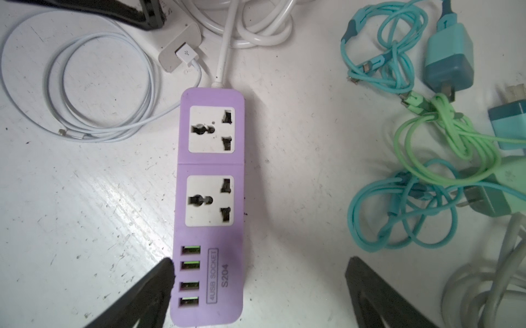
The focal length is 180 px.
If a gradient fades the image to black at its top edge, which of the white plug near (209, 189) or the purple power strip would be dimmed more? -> The white plug
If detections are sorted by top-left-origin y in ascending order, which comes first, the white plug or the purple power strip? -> The white plug
